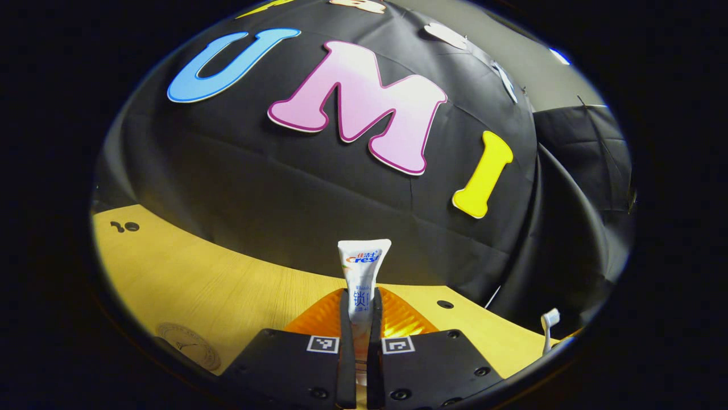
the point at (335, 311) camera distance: 0.093 metres
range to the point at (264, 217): 0.344 metres
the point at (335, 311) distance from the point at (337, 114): 0.362 metres
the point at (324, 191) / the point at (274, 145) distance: 0.145 metres
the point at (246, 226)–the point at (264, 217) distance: 0.054 metres
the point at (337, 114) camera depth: 0.314 metres
